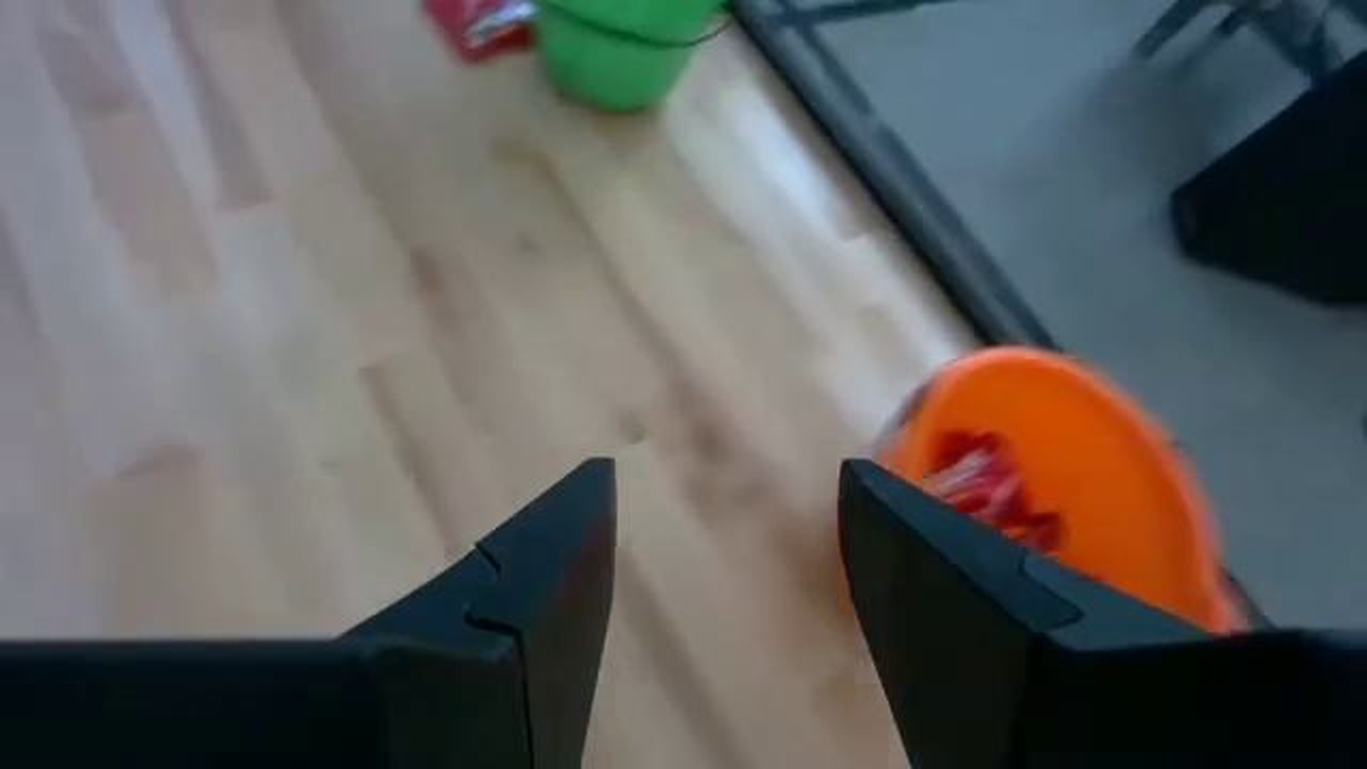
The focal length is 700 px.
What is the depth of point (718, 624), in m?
0.388
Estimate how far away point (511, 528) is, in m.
0.081
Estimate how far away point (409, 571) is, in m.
0.357
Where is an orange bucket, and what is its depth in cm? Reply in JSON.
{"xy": [1107, 477], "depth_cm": 37.3}
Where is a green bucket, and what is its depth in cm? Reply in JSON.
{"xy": [614, 43], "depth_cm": 45.6}
